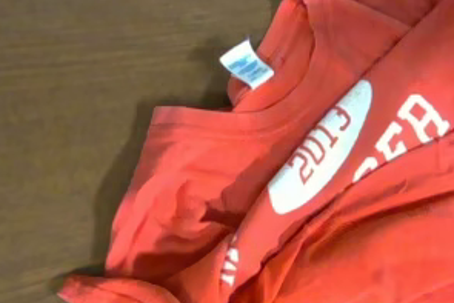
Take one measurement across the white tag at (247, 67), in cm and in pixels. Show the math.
Real size: about 3.9 cm
Edges: (232, 49), (262, 84)
Size in the image = sqrt((262 - 232)^2 + (84 - 49)^2) = 46 px
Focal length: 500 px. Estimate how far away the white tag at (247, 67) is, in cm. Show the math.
Depth = focal length * real size / size in the image = 500 * 3.9 / 46 = 42.4 cm
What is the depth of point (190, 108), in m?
0.390
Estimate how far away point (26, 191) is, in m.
0.371
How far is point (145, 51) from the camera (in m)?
0.413
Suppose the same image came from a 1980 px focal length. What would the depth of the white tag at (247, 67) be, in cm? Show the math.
Depth = focal length * real size / size in the image = 1980 * 3.9 / 46 = 167.9 cm
